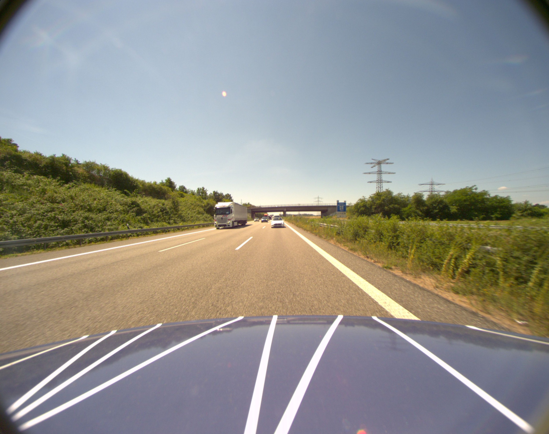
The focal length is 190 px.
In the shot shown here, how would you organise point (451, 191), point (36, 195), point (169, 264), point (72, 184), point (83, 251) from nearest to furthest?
point (169, 264) < point (83, 251) < point (36, 195) < point (72, 184) < point (451, 191)

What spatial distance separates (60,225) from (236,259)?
1622 cm

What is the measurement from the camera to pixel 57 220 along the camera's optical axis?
1474cm

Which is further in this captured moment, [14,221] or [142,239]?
[142,239]

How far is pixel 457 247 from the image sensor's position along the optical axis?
4531 mm

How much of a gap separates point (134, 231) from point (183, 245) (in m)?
8.98

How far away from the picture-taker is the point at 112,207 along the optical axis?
21.2m

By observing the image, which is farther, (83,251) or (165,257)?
(83,251)

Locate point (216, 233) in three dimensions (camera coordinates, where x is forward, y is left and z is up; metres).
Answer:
(21.19, 6.49, -1.55)

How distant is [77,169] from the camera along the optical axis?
894 inches

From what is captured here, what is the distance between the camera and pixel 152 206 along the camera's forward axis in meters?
27.8

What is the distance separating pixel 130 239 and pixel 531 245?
22.2 meters

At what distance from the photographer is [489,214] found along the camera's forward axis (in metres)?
73.1

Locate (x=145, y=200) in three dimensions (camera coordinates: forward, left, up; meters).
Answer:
(28.93, 19.52, 2.81)

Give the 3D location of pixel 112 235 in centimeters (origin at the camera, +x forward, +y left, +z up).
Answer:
(1520, 1288, -132)

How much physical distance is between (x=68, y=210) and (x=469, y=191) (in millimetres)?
106063

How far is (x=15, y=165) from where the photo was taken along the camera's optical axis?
1773 centimetres

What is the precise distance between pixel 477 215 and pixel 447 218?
8.75 m

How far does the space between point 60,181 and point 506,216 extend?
121241mm

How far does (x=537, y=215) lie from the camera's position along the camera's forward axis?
249ft

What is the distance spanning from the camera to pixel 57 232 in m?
14.0

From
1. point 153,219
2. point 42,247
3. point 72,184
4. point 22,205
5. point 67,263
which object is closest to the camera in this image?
point 67,263

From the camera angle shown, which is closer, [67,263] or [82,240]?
[67,263]
